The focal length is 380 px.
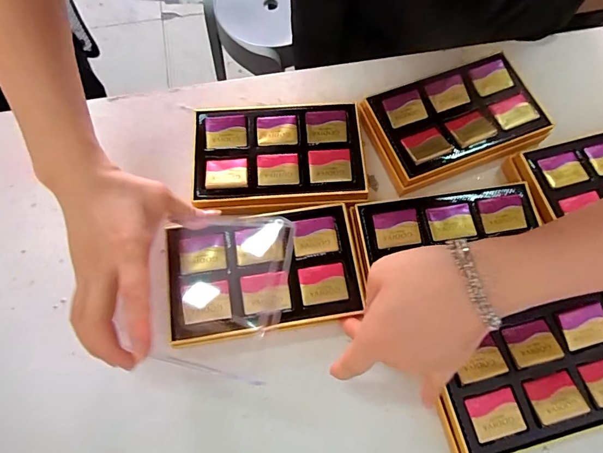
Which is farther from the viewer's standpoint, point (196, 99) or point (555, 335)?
point (196, 99)

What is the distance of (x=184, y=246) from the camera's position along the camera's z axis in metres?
0.325

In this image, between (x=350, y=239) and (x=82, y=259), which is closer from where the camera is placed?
(x=82, y=259)

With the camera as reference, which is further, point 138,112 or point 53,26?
point 138,112

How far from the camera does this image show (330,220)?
1.114 ft

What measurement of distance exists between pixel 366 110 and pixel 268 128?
105mm

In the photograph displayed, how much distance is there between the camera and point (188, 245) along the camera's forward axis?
325 millimetres

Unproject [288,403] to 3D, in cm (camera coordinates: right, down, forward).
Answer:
(-1.1, 15.0, 32.2)

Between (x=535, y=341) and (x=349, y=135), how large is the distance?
0.788 ft

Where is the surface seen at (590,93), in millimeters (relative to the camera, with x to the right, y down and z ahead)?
(329, -152, 430)

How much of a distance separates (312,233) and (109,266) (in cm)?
16.3

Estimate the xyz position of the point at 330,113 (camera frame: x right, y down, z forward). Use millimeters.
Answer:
(28, -111, 371)

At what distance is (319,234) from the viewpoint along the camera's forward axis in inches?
13.27

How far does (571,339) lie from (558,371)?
1.15 inches

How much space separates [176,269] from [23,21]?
8.34 inches

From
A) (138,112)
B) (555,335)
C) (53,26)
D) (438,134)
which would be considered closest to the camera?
(53,26)

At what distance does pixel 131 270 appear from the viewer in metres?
0.267

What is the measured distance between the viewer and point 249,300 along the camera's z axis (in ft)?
1.038

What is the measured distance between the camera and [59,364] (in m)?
0.332

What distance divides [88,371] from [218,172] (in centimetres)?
21.1

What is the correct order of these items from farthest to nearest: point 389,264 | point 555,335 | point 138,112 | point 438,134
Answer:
point 138,112 → point 438,134 → point 555,335 → point 389,264

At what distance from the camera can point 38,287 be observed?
0.353m

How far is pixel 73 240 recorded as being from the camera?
0.291m
